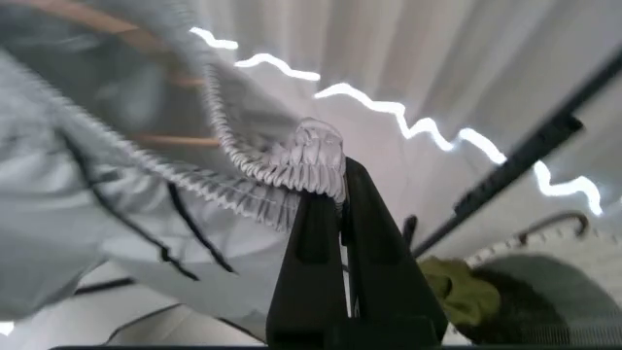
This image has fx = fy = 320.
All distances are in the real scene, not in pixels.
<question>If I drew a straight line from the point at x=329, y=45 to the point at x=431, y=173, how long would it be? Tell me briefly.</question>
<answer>roughly 24.9 inches</answer>
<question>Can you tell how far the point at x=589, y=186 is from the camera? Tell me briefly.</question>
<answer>I'd estimate 45.3 inches.</answer>
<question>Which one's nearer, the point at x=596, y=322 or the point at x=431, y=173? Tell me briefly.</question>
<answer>the point at x=596, y=322</answer>
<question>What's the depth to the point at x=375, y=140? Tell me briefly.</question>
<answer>Roughly 49.5 inches.</answer>
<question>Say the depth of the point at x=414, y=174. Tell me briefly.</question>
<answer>Roughly 46.7 inches.</answer>
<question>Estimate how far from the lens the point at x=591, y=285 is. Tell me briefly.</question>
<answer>Its depth is about 28.6 inches.</answer>
